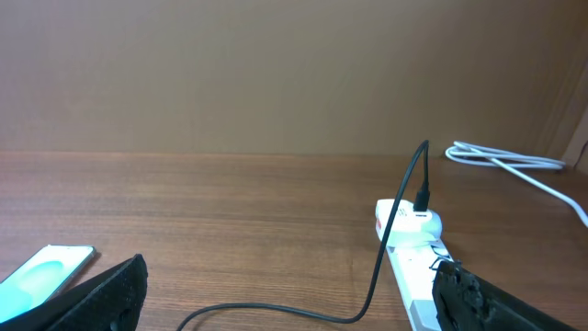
The side offset from the fingertips to the phone located at 33,284 works out to 27.4 cm left.
Only counting the approach direction, the phone located at 33,284 is forward of the fingertip plane by 15.8 cm.
Seen from the hand camera, aiming at the phone located at 33,284 calls for a shift down.
